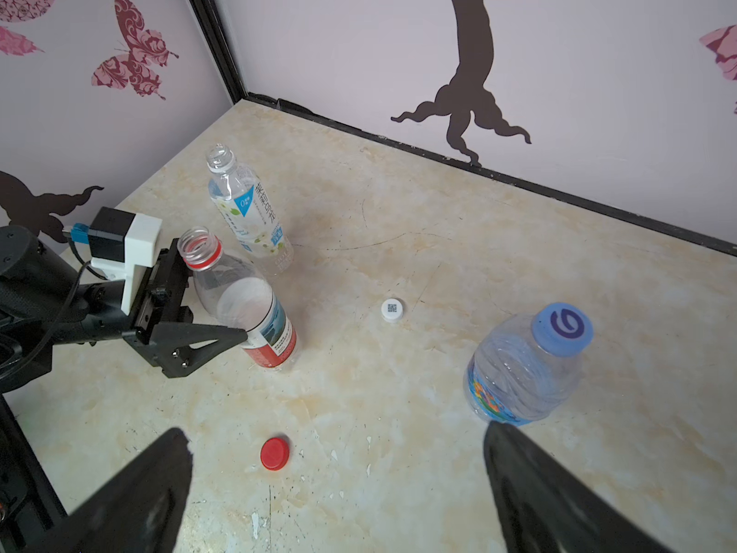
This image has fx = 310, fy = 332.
**The spot at pixel (178, 265) — depth? Report lengths in centimeters.**
30.3

**Kindly provide the distance between the spot at pixel (31, 513) and the spot at pixel (356, 141). Report lengths in centimeters.**
71.1

**What depth would a depth sensor at the camera report for the spot at pixel (488, 384)? Report lengths in centimeters.**
30.4

**Looking at this photo, would you say the spot at pixel (479, 198) is nearer to the camera than the spot at pixel (320, 347)?**
no

**Depth of the spot at pixel (356, 141) from the viewer? Report lengths in centimeters.**
62.9

**dist the spot at pixel (488, 384) to the spot at pixel (304, 188)? Report lengths in centimeters.**
43.7

**Please determine whether the spot at pixel (31, 513) is closer to the camera than the spot at pixel (304, 188).**
yes

